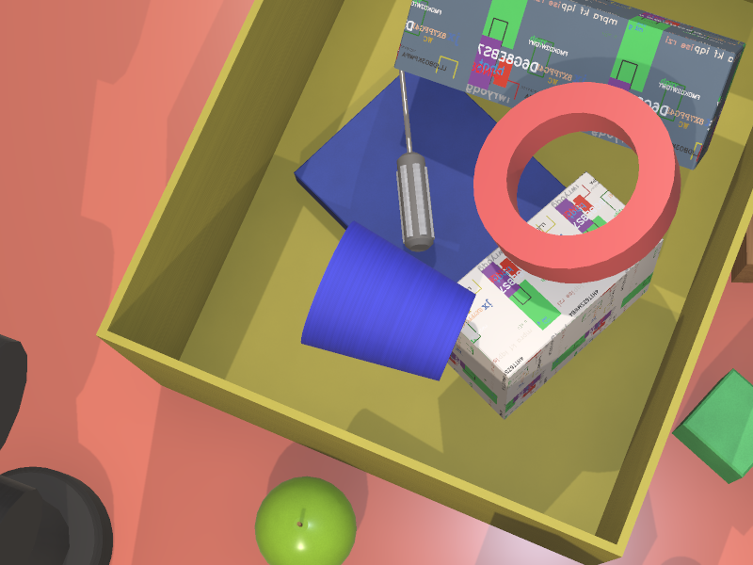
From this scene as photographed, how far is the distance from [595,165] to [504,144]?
141 millimetres

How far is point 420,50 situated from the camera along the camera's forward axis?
2.796 ft

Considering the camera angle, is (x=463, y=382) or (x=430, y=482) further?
(x=463, y=382)

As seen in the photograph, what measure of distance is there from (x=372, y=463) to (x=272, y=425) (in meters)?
0.073

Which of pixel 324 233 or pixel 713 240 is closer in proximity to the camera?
pixel 713 240

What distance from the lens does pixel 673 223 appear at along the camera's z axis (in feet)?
2.981

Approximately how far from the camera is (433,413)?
2.914 ft

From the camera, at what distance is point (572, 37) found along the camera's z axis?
2.687 ft

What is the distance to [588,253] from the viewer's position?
75.9 cm

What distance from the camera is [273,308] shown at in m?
0.910

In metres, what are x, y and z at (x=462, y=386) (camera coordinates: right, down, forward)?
(0.056, 0.067, 0.891)

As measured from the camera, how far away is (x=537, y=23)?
824 millimetres

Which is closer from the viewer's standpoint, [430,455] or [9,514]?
[9,514]

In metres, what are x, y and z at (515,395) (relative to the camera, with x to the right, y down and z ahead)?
(0.082, 0.067, 0.814)

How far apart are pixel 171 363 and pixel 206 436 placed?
171 mm

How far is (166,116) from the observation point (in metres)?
0.949

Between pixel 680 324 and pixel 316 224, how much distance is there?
24.6cm

